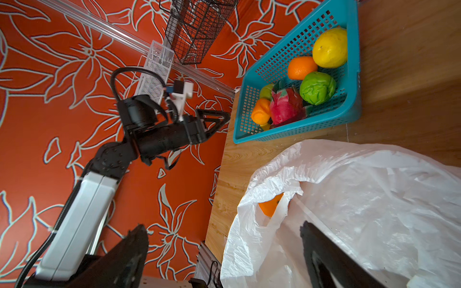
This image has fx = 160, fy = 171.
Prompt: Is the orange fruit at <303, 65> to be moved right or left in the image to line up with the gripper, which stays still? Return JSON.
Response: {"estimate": "left"}

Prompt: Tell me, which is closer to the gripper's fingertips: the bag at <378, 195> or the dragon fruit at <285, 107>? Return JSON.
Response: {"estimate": "bag"}

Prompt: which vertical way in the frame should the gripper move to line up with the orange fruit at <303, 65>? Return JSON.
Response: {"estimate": "up"}

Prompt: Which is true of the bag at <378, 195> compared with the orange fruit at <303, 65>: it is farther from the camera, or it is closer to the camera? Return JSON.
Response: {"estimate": "closer"}

